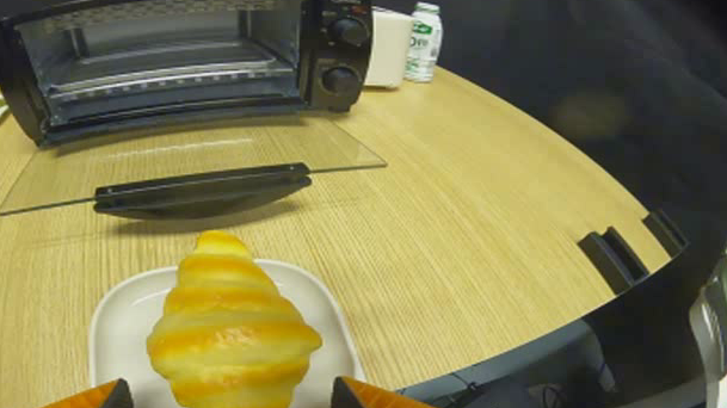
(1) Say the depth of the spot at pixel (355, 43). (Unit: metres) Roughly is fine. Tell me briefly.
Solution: Measured from the camera, the spot at pixel (355, 43) is 0.39 metres away.
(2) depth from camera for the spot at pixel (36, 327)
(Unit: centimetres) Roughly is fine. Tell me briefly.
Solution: In camera coordinates, the spot at pixel (36, 327) has a depth of 17 centimetres.
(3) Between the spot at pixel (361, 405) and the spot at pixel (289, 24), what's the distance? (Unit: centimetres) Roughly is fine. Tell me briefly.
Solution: Going straight from the spot at pixel (361, 405) to the spot at pixel (289, 24) covers 40 centimetres.
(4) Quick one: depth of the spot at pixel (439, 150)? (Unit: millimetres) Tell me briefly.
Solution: The spot at pixel (439, 150) appears at a camera distance of 471 millimetres.
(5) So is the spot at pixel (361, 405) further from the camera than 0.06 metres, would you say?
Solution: yes
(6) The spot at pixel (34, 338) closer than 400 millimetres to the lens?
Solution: yes
